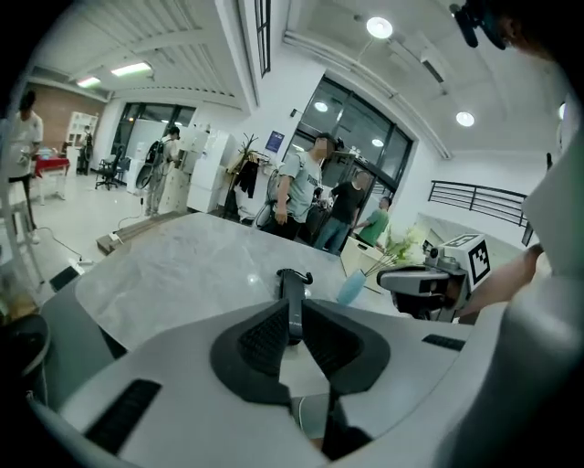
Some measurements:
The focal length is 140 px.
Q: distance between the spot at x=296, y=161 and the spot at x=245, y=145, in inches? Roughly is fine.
approx. 82 inches
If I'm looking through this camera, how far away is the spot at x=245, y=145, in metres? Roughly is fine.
approx. 2.41 metres
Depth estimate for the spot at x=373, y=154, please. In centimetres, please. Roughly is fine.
approx. 340 centimetres
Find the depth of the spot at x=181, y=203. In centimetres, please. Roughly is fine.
approx. 235 centimetres
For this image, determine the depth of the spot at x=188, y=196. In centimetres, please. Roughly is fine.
approx. 228 centimetres
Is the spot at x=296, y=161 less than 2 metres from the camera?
yes
